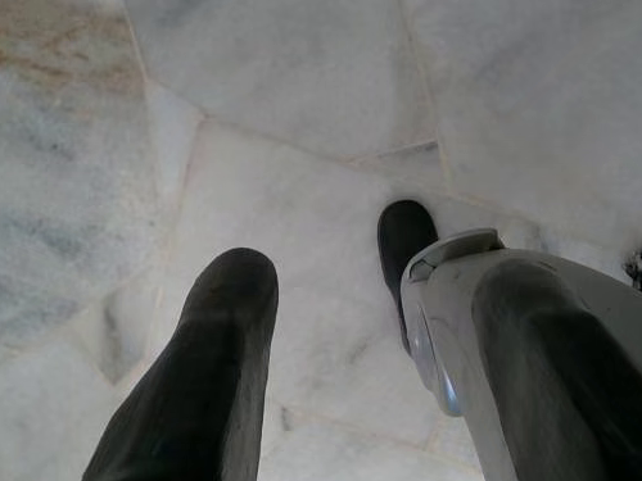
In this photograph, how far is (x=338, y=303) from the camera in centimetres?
64.5

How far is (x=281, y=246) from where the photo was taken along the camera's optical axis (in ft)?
2.120

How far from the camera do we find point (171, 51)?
0.637 metres

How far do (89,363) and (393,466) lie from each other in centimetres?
41.5

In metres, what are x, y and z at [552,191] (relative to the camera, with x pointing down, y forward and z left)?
(-0.057, 0.616, -0.274)

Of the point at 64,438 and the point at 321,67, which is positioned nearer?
the point at 321,67

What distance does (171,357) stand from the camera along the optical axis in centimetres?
6.8

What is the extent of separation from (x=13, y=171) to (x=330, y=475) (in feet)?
1.819

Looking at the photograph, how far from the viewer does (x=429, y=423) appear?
0.647 m

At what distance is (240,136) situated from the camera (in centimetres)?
63.9

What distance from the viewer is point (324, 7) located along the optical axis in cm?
61.7

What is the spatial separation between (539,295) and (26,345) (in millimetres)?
750

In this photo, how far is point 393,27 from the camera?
2.013 feet

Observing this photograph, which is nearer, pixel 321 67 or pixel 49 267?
pixel 321 67

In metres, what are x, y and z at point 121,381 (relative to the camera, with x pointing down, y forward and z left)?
(0.184, 0.683, 0.259)

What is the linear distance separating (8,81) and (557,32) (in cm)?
65.2

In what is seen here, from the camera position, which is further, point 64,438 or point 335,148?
point 64,438

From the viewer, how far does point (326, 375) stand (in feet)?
2.146

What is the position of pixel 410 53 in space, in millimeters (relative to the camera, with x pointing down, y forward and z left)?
(-216, 615, -103)

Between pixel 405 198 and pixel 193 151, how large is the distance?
0.260 m

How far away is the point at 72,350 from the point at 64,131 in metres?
0.278
